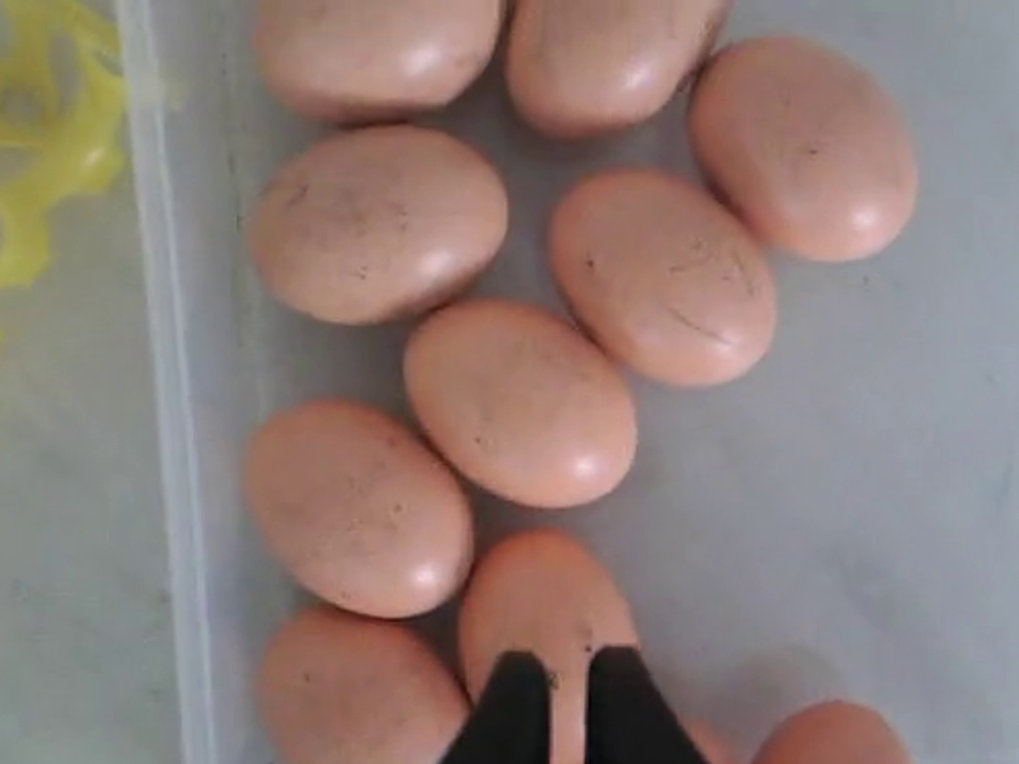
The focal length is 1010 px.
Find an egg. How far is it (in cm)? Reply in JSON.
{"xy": [799, 139], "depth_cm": 22.2}
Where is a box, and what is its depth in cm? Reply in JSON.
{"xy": [952, 515], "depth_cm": 28.2}
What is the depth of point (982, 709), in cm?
28.7
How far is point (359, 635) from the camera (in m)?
0.228
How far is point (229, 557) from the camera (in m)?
0.257
